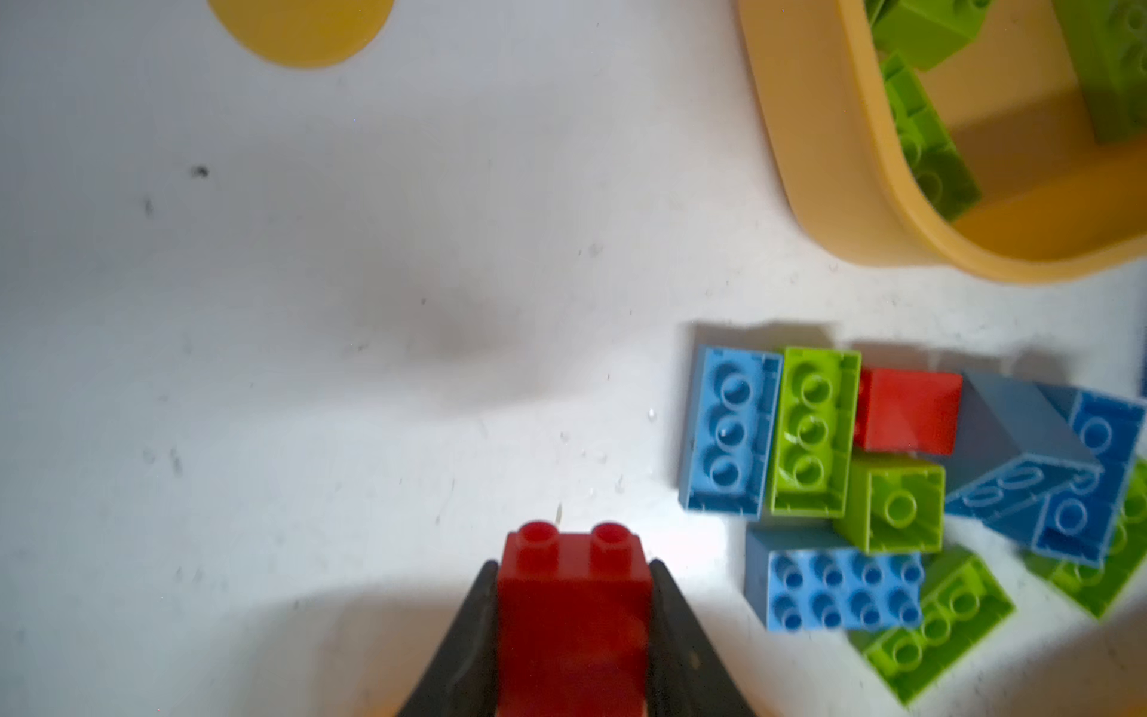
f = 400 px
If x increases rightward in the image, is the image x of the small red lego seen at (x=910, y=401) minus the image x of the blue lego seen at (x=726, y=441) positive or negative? positive
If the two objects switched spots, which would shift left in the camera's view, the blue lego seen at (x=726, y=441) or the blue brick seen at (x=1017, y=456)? the blue brick
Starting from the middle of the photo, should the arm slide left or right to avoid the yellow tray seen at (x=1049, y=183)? left
